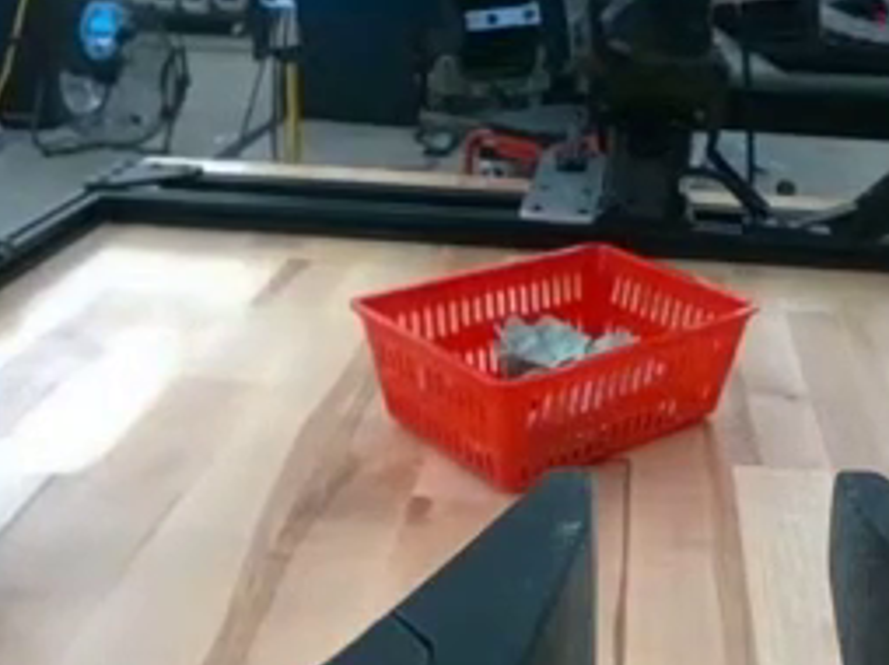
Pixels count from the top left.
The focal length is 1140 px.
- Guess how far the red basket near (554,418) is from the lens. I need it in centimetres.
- 43.5 cm.
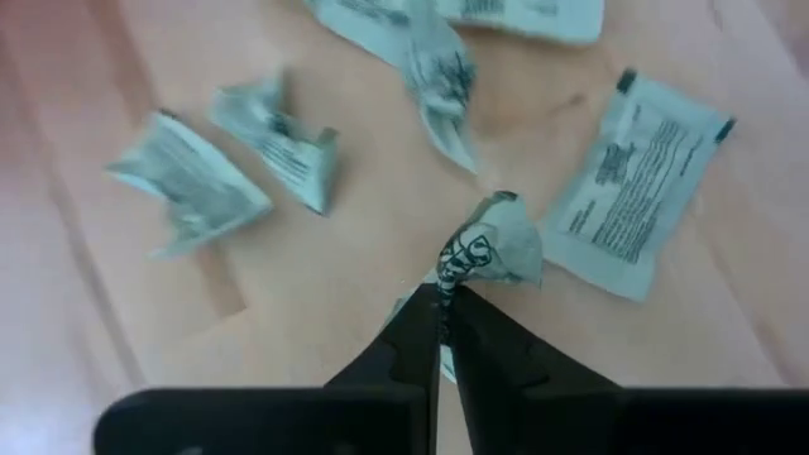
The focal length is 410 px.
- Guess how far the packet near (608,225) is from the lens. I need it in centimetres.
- 11.4 cm.
